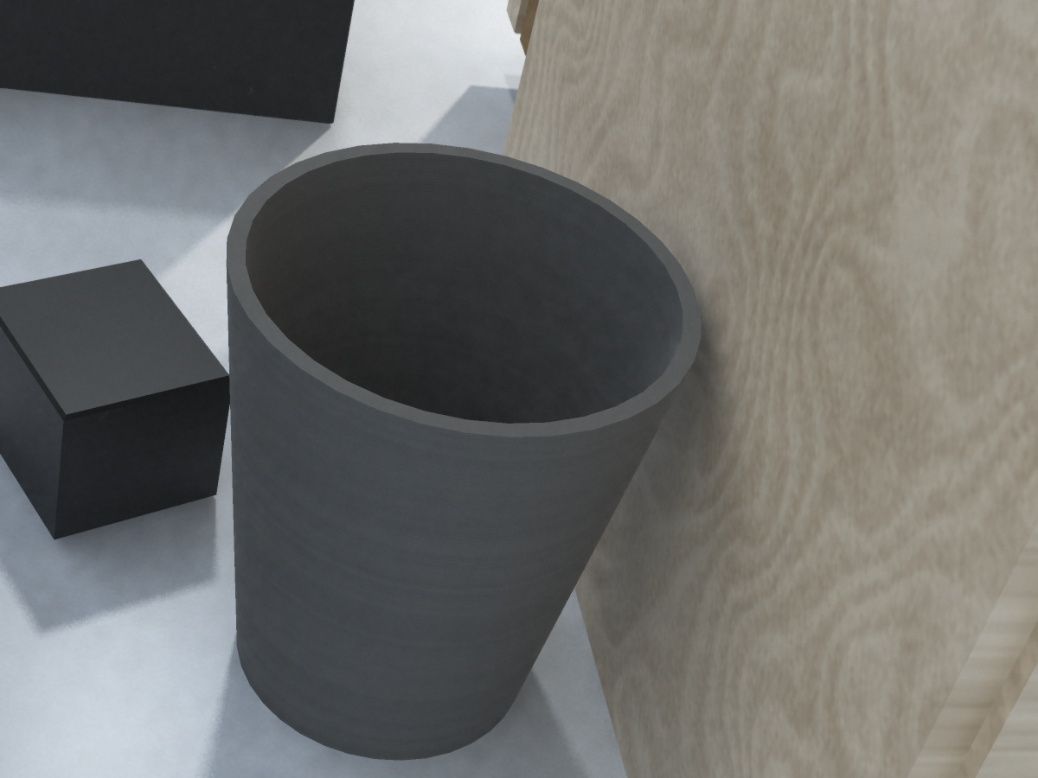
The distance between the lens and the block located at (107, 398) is 357 mm.
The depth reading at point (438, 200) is 344 mm.
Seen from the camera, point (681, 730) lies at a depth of 328 mm.
